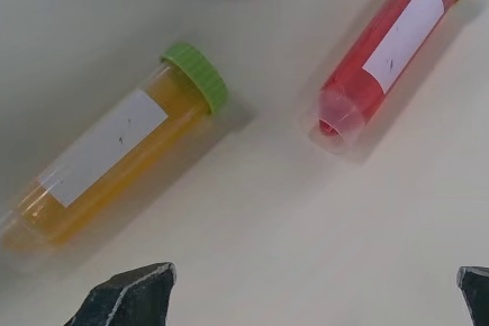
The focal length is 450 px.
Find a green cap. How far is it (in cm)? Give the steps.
Location: (183, 55)
Opposite edges: (172, 45), (225, 103)
Apparent size = sqrt((225 - 172)**2 + (103 - 45)**2) = 79 px
True size ~ 3.4 cm
Depth = focal length * true size / apparent size = 450 * 3.4 / 79 = 19.4 cm
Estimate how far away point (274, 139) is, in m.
0.223
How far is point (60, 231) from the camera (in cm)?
19.1
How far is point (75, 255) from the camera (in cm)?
19.8
